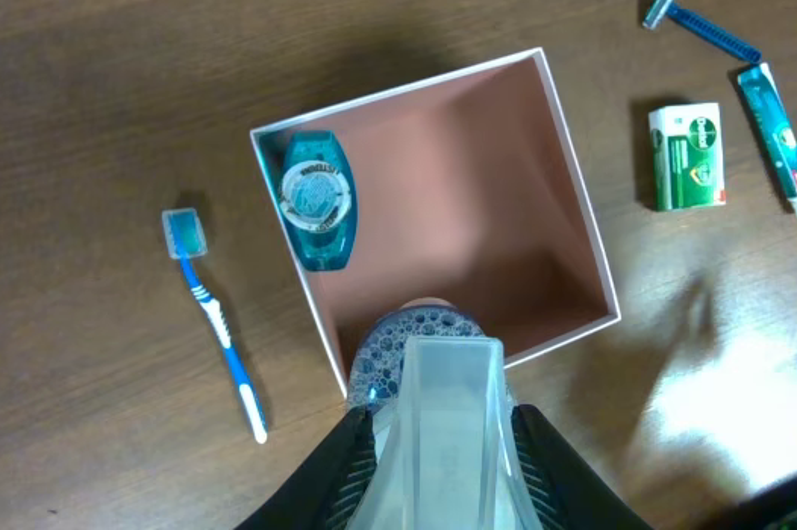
Operator: How wide does the bottle at (317, 205) measure? Answer in centimeters. A rough figure will do.
Robot: Approx. 3 cm
Operator: How long is the bottle at (317, 205) physically? Answer in centimeters. A rough figure will do.
Robot: Approx. 7 cm
Operator: nearer the camera? the blue toothbrush at (182, 224) or the bottle at (317, 205)
Robot: The bottle
